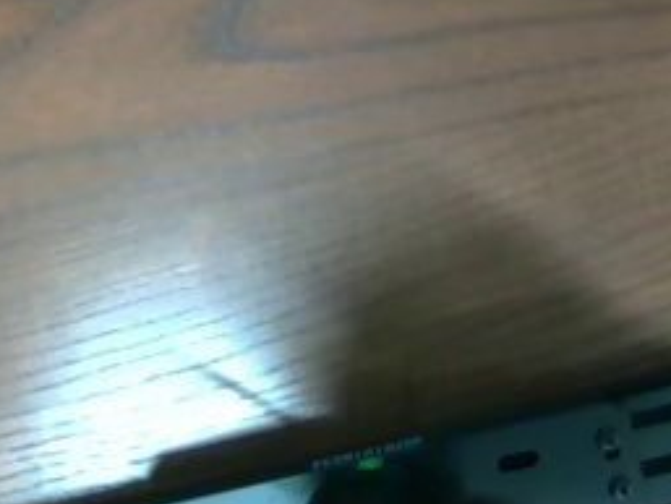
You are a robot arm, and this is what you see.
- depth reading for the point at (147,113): 33.6 centimeters
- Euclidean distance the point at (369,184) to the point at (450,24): 7.1 centimeters
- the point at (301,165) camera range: 34.0 centimeters
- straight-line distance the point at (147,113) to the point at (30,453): 15.0 centimeters
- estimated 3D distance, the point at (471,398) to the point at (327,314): 6.8 centimeters
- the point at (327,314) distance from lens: 34.9 centimeters
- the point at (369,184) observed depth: 34.1 centimeters
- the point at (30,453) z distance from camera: 35.5 centimeters
